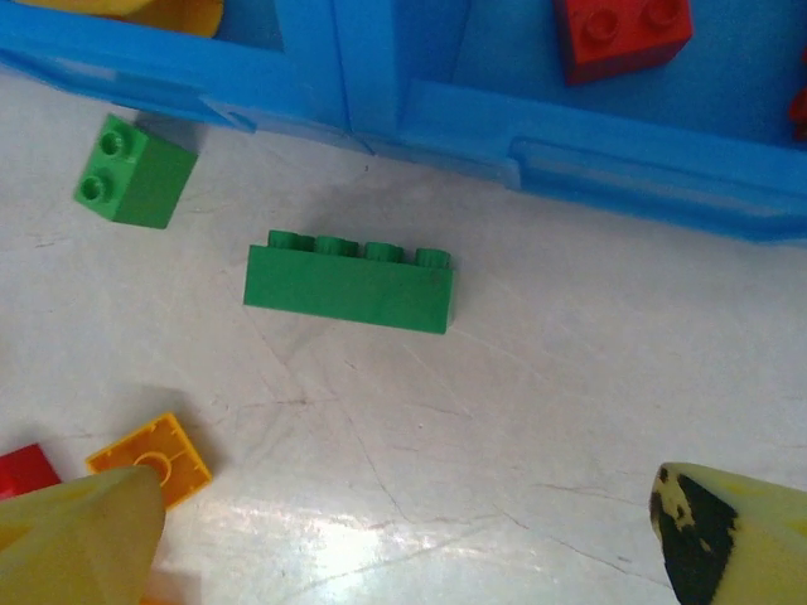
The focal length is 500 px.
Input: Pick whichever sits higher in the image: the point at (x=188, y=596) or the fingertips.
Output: the fingertips
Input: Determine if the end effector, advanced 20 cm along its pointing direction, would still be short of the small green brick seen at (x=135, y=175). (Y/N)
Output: N
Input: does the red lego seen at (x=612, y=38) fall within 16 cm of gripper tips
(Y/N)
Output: Y
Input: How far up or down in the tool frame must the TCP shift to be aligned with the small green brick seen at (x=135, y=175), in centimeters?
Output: 3.9 cm up
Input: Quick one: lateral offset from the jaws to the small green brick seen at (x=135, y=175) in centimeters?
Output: 8.9 cm to the left
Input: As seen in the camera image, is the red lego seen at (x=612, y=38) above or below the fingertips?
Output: above
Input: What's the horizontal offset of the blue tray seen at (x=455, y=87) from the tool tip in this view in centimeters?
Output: 1.1 cm to the right
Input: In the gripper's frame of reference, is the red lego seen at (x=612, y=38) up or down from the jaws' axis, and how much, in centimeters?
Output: 7.8 cm up
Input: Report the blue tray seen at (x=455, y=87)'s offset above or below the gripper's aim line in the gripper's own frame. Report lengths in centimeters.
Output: 6.7 cm up
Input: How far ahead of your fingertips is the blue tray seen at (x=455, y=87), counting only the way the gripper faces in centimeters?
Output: 5.4 cm
